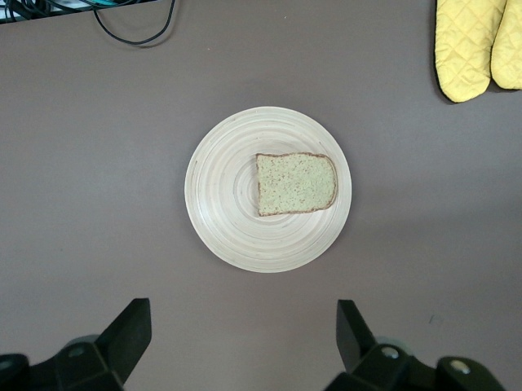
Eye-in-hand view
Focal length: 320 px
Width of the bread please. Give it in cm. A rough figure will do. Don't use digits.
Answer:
Fourteen centimetres.
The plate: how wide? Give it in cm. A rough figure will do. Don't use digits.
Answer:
Thirty centimetres.
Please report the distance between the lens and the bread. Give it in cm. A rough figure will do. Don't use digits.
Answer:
Fifty-seven centimetres.
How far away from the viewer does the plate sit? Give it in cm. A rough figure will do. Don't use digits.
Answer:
Sixty centimetres.
